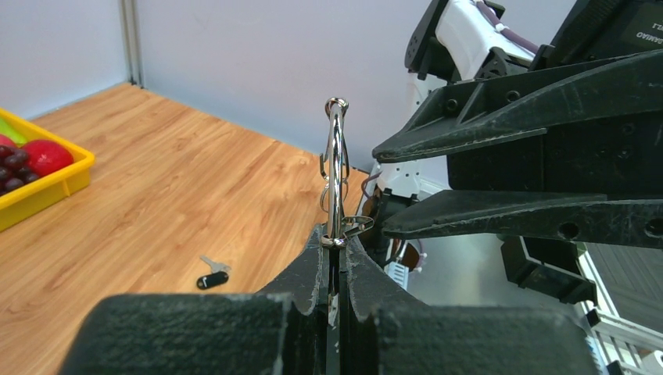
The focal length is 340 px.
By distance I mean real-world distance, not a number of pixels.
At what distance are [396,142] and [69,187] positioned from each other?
640 mm

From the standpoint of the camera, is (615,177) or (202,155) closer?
(615,177)

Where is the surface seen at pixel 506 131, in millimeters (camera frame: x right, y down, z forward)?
(67, -24, 134)

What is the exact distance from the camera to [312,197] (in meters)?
0.749

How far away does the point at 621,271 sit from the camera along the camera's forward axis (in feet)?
6.867

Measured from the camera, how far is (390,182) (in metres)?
0.557

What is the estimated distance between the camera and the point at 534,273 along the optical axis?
0.660 meters

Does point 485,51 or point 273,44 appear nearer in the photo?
point 485,51

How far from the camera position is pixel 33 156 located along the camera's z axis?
0.536m

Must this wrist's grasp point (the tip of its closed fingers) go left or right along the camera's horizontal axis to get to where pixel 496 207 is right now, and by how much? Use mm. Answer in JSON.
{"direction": "right", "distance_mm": 70}

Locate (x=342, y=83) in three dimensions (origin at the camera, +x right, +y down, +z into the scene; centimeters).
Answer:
(1.3, -26.3, 83.2)

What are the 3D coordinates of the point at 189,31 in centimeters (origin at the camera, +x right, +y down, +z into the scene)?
(-37.7, -40.6, 85.5)

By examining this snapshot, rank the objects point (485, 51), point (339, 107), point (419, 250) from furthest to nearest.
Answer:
point (419, 250)
point (485, 51)
point (339, 107)

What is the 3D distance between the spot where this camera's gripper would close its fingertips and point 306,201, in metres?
0.588

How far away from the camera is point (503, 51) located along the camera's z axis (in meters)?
0.319

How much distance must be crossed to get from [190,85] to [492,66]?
2.838 ft

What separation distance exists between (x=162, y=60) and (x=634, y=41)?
101.6cm

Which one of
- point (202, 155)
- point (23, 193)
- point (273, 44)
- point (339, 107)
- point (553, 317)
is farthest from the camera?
point (273, 44)

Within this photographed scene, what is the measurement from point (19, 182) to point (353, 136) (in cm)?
66.9

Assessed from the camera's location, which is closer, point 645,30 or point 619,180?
point 619,180

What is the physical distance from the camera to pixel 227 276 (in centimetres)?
53.7

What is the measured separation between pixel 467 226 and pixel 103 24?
39.47 inches

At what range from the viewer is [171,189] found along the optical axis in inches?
25.84

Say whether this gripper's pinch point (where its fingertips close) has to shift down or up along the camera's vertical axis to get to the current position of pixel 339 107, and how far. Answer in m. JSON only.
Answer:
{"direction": "up", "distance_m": 0.050}

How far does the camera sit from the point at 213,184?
27.34 inches

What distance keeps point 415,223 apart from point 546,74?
90mm

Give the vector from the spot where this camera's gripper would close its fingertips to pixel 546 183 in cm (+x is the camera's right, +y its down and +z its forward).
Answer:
(10.5, -2.1, 1.7)
